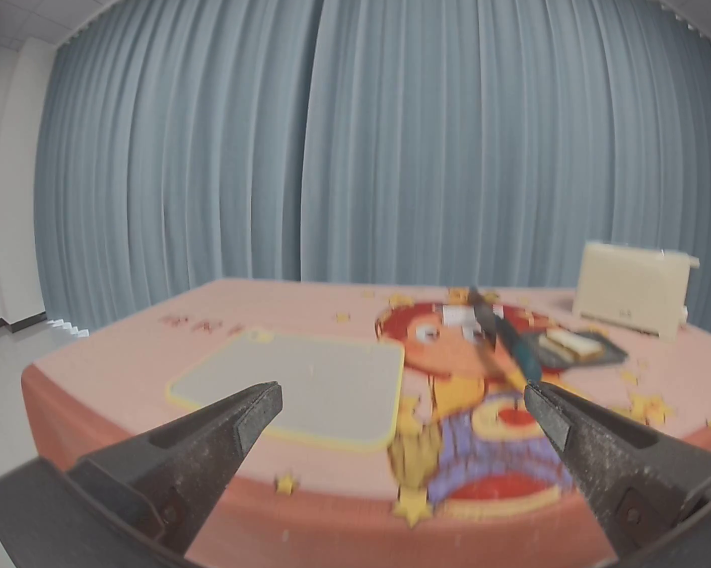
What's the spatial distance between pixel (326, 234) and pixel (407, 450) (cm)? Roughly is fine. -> roughly 109cm
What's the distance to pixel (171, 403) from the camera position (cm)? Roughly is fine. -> roughly 24cm
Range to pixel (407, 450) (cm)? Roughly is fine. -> roughly 20cm
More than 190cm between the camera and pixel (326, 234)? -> no
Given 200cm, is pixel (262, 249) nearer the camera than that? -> yes
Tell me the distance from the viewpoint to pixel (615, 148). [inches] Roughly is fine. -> roughly 34in
